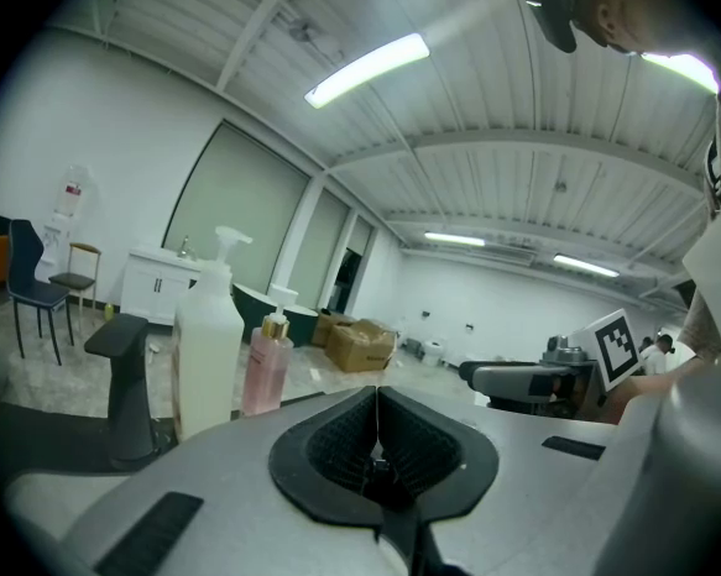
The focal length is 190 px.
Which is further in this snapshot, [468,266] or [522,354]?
[468,266]

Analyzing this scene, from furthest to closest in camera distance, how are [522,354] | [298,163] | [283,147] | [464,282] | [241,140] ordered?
1. [464,282]
2. [522,354]
3. [298,163]
4. [283,147]
5. [241,140]

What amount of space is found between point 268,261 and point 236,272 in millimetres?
515

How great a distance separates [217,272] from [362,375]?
2.425 m

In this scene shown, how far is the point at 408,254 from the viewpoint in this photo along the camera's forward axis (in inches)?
197.90

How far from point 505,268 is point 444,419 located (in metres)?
4.556

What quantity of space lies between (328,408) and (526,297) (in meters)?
4.733

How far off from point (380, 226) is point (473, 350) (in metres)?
3.561

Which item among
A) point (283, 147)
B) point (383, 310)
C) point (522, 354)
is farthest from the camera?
point (383, 310)

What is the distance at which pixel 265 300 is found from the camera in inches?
82.92

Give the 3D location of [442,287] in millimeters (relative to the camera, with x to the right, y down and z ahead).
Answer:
(2003, -24, 4346)

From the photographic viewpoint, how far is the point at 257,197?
2387 mm

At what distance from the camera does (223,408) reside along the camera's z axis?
0.177 meters

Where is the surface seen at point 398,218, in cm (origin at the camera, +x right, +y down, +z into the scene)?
(82.4, -153.5, 390.5)

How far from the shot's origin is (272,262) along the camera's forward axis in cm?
280.3

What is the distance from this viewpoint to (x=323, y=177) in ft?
9.771

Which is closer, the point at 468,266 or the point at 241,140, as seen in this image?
the point at 241,140

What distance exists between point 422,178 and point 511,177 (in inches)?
49.59

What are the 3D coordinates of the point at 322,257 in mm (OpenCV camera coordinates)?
(-724, -574, 3490)

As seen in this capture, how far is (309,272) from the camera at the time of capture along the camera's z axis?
3.348m

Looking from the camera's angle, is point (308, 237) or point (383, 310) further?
point (383, 310)

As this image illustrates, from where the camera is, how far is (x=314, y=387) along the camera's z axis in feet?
5.569

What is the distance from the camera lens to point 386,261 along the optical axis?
467.8 centimetres
